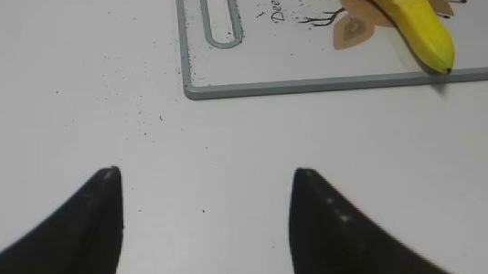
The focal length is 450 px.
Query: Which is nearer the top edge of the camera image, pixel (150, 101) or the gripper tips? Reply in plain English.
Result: Pixel (150, 101) is closer to the top edge than the gripper tips.
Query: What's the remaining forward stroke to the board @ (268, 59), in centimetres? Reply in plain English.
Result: The board @ (268, 59) is 33.4 centimeters ahead.
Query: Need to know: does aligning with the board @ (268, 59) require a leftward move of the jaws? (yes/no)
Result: No
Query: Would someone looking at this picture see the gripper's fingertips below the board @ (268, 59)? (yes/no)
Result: Yes.
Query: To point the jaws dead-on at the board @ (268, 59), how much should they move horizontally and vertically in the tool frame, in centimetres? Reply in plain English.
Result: The gripper should go 6.7 centimeters to the right and 6.5 centimeters down.
